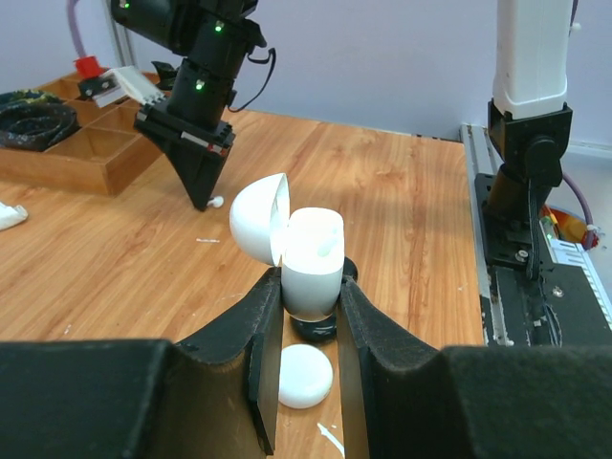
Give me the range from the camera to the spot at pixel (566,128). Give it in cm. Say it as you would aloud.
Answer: thirty-seven centimetres
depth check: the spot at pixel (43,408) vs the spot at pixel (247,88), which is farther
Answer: the spot at pixel (247,88)
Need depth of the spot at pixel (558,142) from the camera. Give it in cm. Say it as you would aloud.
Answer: thirty-seven centimetres
